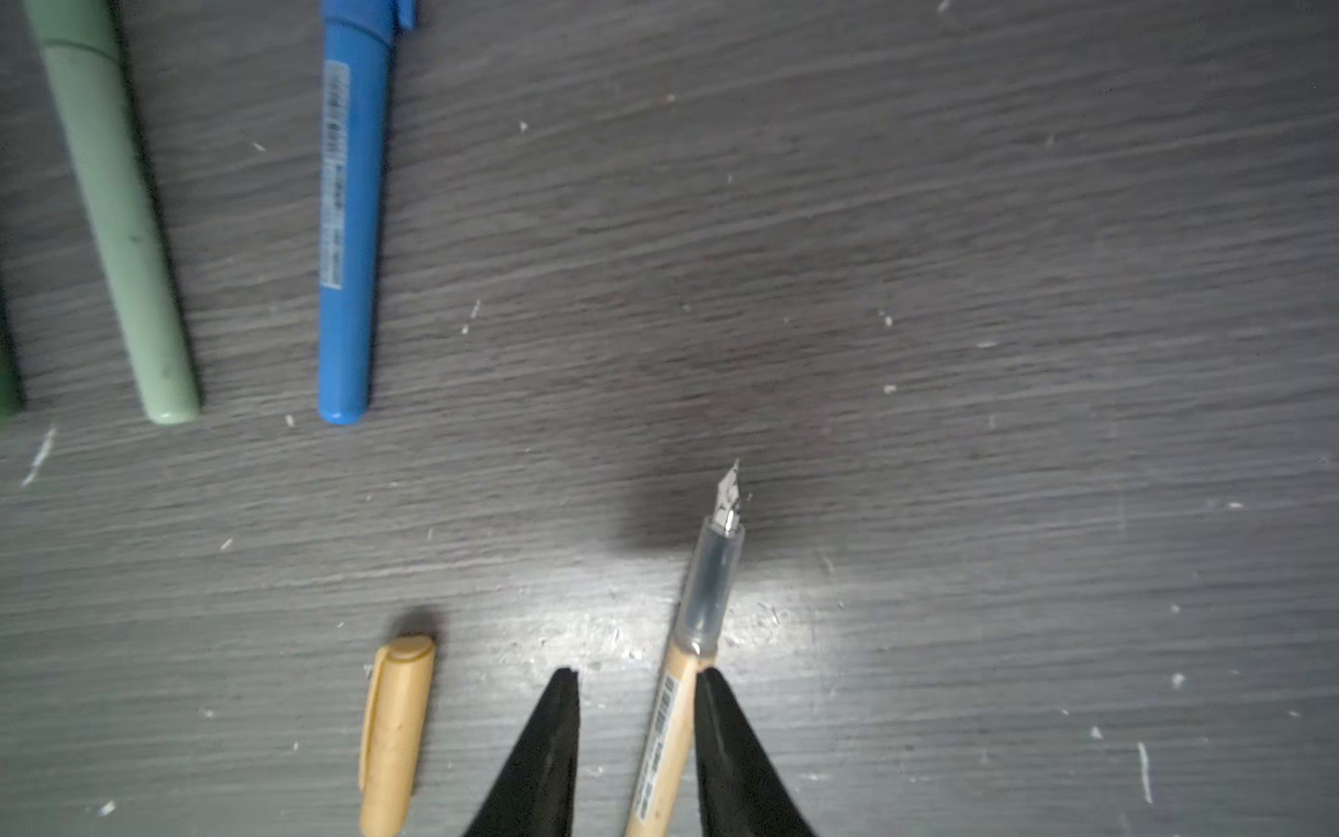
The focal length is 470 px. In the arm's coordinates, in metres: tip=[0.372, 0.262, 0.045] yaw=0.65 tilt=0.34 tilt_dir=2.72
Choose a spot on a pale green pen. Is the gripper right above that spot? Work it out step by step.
Pale green pen: pixel (100, 82)
Going straight down, the gripper lands at: (654, 606)
Gap right in the image: about -0.127 m
Gap up in the image: about 0.120 m
Image right, in the arm's axes = (cos(yaw), sin(yaw)) = (cos(0.65), sin(0.65)) = (0.796, 0.605)
Image up, in the arm's axes = (-sin(yaw), cos(yaw)) = (-0.605, 0.796)
Move = gap right * image right + gap up * image up = -0.127 * (0.796, 0.605) + 0.120 * (-0.605, 0.796) = (-0.174, 0.019) m
Goal = tip + move = (0.372, 0.262) + (-0.174, 0.019) = (0.198, 0.281) m
Distance to move = sqrt((-0.174)^2 + 0.019^2) = 0.175 m
Lined up (within 0.02 m)? 0.175 >= 0.02, so no
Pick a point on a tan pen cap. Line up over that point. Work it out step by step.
Tan pen cap: pixel (402, 669)
Going straight down, the gripper lands at: (654, 606)
Gap right in the image: about -0.065 m
Gap up in the image: about -0.015 m
Image right, in the arm's axes = (cos(yaw), sin(yaw)) = (cos(0.65), sin(0.65)) = (0.796, 0.605)
Image up, in the arm's axes = (-sin(yaw), cos(yaw)) = (-0.605, 0.796)
Move = gap right * image right + gap up * image up = -0.065 * (0.796, 0.605) + (-0.015) * (-0.605, 0.796) = (-0.043, -0.051) m
Goal = tip + move = (0.372, 0.262) + (-0.043, -0.051) = (0.329, 0.211) m
Distance to move = sqrt((-0.043)^2 + (-0.051)^2) = 0.067 m
Already lined up (within 0.02 m)? 0.067 >= 0.02, so no
